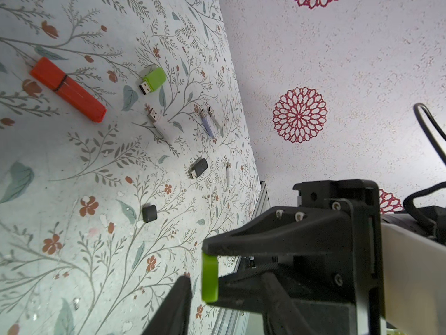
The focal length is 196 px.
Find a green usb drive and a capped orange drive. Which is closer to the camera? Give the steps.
Green usb drive: pixel (152, 79), depth ≈ 26.4 cm
Capped orange drive: pixel (67, 90), depth ≈ 16.5 cm
Comparison: 16.5 < 26.4
Answer: capped orange drive
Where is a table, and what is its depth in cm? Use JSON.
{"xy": [56, 181], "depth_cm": 15.4}
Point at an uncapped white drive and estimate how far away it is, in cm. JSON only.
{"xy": [161, 122], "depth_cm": 26.8}
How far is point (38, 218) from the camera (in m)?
0.141
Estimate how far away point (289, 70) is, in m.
0.623
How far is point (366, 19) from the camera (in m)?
0.520
